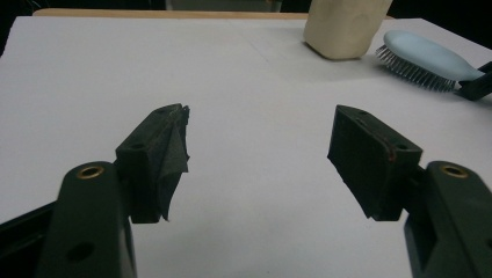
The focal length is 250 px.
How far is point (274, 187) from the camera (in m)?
0.180
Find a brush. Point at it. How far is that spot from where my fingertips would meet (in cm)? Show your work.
Where the fingertips would meet: at (257, 128), depth ≈ 10.8 cm
Brush: at (420, 60), depth ≈ 33.2 cm
Ahead = object depth − fingertip depth = 33.2 − 10.8 = 22.4 cm
Right of the fingertips ≈ 22.7 cm
Down from the fingertips ≈ -10.0 cm
Straight-line distance = √(ahead² + right² + down²) = √(22.4² + 22.7² + (-10.0)²) = 33.4 cm
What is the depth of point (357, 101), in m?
0.288
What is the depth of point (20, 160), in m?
0.164
